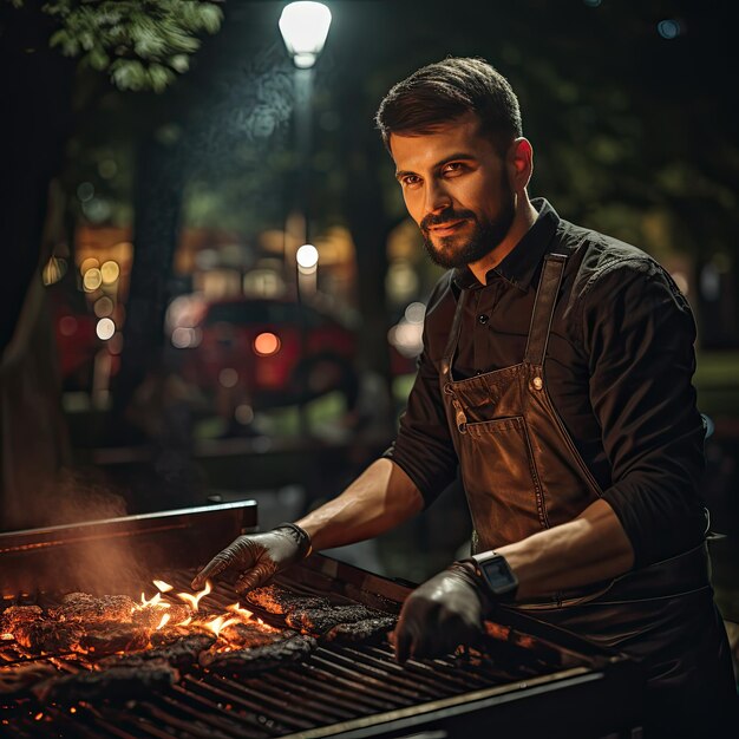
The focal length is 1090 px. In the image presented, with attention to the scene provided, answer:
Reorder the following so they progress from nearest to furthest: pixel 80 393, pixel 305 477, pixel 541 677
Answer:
pixel 541 677
pixel 305 477
pixel 80 393

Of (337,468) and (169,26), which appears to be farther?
(337,468)

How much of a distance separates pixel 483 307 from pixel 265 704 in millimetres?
1415

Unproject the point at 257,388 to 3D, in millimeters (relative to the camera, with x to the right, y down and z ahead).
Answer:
(-1906, 333, 18625)

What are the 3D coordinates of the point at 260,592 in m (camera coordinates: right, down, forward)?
(-0.35, 0.71, 3.46)

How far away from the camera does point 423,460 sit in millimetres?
3764

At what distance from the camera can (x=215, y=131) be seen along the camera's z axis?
7969 millimetres

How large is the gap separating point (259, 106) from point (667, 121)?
6108 mm

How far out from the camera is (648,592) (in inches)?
120

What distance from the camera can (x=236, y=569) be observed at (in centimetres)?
350

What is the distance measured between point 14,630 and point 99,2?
3.53 metres

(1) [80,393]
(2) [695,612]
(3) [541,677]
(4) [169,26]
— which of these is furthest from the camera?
(1) [80,393]

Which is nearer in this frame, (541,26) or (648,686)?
(648,686)

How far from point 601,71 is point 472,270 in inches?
304

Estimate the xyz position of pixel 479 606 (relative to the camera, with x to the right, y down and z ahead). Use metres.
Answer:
(0.27, 0.57, 2.63)

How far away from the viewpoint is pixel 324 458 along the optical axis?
13.4 metres

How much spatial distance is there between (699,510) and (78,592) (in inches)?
81.2

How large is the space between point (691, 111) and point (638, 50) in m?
1.33

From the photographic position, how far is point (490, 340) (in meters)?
3.38

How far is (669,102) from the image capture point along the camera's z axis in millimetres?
11109

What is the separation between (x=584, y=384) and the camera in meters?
3.06

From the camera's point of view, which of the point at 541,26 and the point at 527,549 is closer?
the point at 527,549

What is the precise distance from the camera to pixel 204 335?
1858 centimetres
